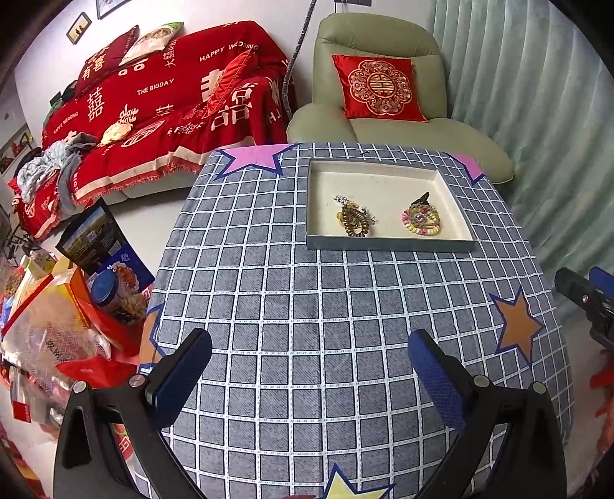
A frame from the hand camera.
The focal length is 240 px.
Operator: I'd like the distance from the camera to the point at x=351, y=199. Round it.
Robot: 17 inches
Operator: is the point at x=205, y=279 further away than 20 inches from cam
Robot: No
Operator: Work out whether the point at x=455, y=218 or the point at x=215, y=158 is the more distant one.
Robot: The point at x=215, y=158
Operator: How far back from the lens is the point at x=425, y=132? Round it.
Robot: 33 inches
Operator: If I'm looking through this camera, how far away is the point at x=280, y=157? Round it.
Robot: 20 inches
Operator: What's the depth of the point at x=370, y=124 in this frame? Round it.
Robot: 34 inches
